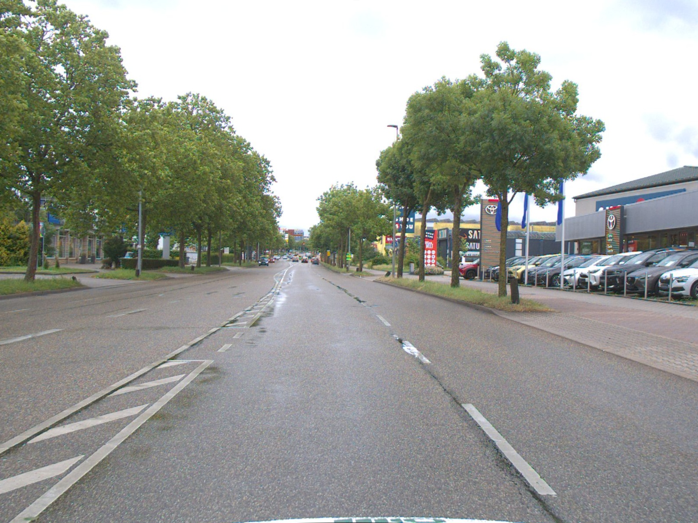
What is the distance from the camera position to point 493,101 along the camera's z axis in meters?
19.2

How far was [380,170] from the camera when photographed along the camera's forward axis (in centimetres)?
4573

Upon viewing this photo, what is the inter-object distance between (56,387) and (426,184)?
29.6 m

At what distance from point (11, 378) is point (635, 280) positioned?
23.4m

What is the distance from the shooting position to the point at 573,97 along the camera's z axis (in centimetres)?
2095

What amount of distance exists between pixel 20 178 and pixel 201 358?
2440 centimetres

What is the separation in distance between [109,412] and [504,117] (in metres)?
14.2

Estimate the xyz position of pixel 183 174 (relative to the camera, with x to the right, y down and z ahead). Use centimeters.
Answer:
(-1150, -577, 4905)

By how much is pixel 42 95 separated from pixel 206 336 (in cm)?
2111

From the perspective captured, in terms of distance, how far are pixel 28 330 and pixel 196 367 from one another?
21.1ft

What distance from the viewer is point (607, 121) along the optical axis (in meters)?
21.5

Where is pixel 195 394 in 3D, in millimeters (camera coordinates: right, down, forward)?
(-1668, 1384, 7691)

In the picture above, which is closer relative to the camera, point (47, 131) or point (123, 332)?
point (123, 332)

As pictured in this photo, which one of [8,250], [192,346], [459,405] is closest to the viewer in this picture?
[459,405]

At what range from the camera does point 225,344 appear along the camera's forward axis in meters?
12.1

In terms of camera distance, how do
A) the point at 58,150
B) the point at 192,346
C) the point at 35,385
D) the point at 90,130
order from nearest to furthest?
the point at 35,385, the point at 192,346, the point at 58,150, the point at 90,130

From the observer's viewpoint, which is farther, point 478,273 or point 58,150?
point 478,273

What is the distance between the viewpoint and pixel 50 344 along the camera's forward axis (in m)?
12.0

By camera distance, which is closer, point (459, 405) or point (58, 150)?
point (459, 405)

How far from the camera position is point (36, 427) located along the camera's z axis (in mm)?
6266

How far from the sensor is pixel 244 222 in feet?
244

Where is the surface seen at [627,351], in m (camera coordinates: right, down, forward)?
(4.48, 1.39, 11.32)

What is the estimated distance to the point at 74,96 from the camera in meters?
31.7
